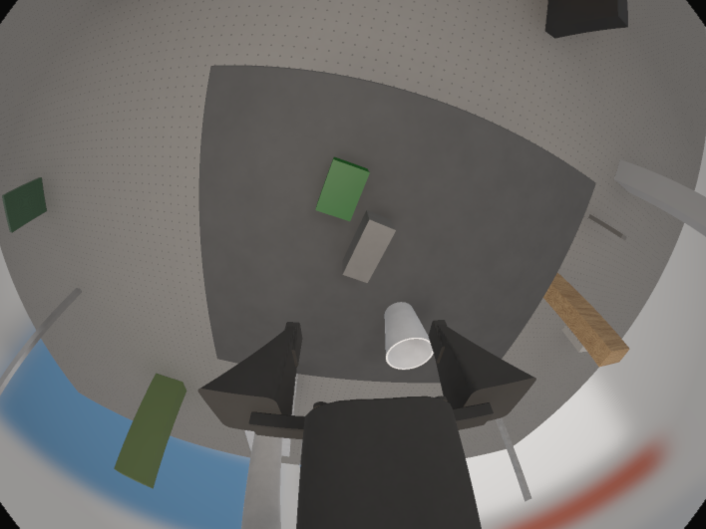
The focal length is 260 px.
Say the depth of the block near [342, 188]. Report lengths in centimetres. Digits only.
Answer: 34.6
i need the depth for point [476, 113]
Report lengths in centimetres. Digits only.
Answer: 110.6
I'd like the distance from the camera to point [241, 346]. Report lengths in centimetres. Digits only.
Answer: 53.9
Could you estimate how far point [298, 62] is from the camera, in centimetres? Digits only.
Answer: 96.3
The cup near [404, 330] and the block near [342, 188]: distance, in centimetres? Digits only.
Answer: 24.0
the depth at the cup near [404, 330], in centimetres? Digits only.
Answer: 41.5
